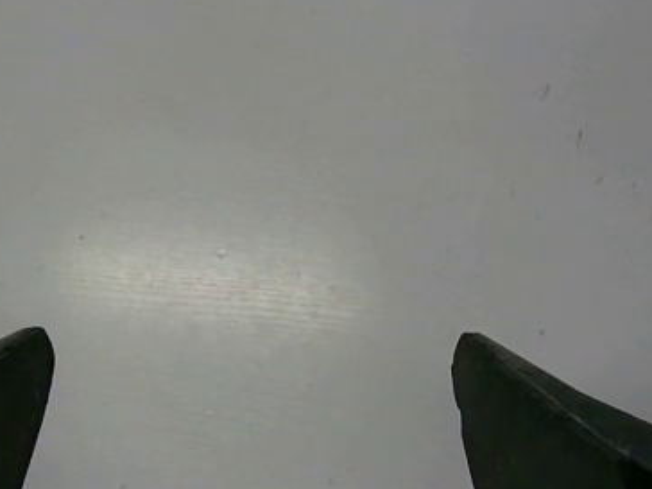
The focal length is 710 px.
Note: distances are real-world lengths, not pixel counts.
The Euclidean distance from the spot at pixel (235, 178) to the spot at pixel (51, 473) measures 24.7 cm.
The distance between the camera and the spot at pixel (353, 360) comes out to 45.5 cm.
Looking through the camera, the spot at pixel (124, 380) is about 48.1 cm away.
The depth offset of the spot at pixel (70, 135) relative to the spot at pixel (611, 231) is 7.1 cm.
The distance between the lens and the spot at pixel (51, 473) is 48.3 cm.
